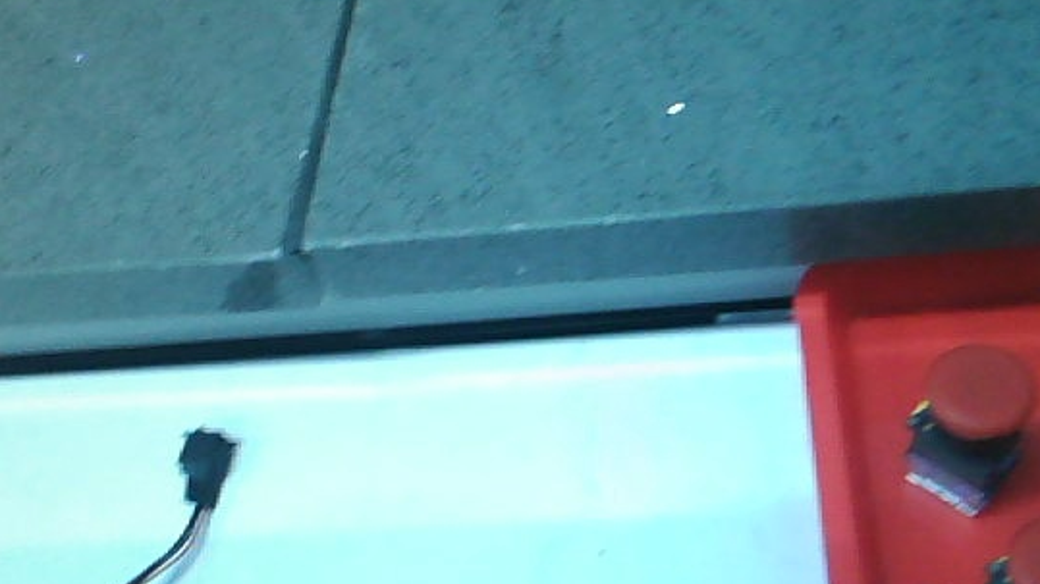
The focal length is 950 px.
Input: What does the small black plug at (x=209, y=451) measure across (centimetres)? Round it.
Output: about 2cm
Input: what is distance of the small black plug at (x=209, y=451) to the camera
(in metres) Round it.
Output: about 0.46m
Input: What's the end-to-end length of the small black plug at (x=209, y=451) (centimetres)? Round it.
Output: about 3cm
